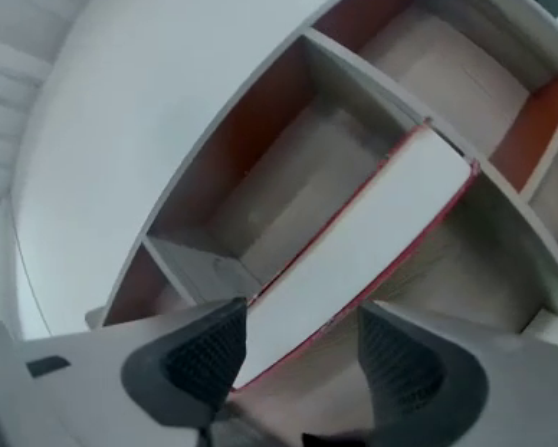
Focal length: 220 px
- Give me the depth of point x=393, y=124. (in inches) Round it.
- 8 inches
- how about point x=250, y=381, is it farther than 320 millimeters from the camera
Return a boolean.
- false
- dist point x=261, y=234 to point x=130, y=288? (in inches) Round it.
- 10 inches
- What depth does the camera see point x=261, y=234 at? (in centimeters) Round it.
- 35 centimeters
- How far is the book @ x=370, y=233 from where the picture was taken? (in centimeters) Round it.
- 13 centimeters
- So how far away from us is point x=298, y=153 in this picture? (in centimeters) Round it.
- 32 centimeters
